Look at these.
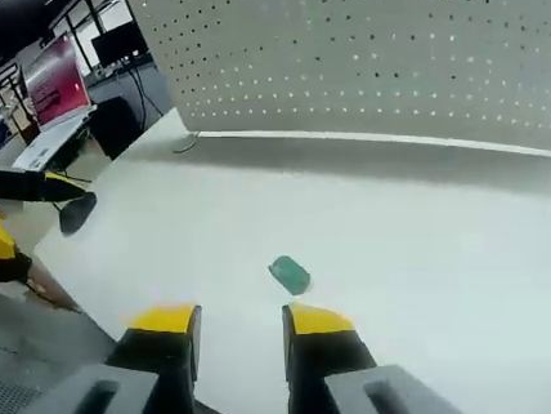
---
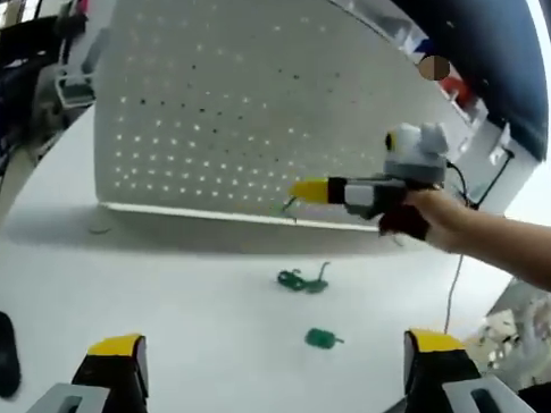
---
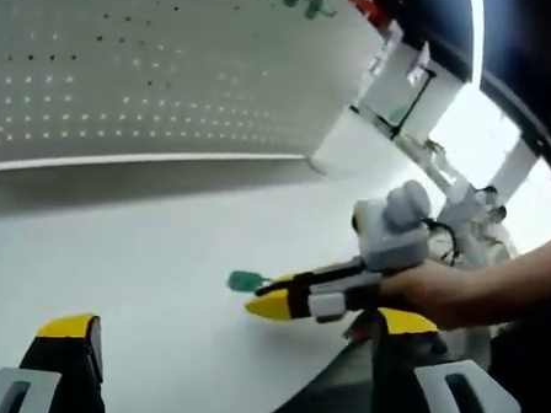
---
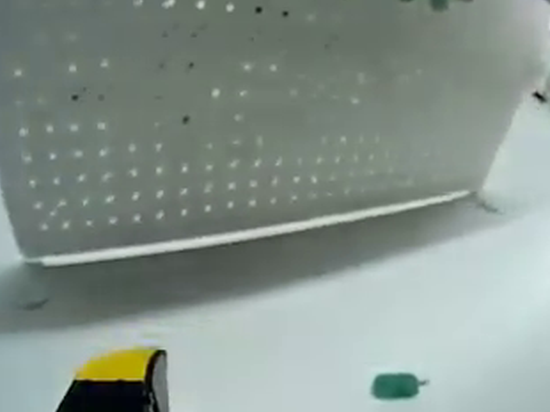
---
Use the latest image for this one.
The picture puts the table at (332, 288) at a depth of 40.5 centimeters.
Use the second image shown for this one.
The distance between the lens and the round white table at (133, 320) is 22.0 centimeters.
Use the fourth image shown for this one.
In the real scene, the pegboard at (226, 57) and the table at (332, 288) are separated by 26.0 centimeters, point to point.
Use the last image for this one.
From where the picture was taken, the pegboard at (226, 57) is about 31.0 centimeters away.
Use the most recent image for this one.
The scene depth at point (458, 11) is 36.3 centimeters.
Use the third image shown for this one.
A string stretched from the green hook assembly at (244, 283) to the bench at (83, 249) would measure 18.6 centimeters.
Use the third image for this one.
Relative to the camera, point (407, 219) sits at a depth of 20.7 centimeters.
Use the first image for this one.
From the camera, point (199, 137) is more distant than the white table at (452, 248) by 28.7 centimeters.
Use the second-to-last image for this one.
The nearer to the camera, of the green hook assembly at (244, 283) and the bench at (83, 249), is the bench.
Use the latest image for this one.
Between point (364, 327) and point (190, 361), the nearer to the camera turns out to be point (190, 361).
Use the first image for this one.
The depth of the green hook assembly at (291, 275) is 25.1 centimeters.
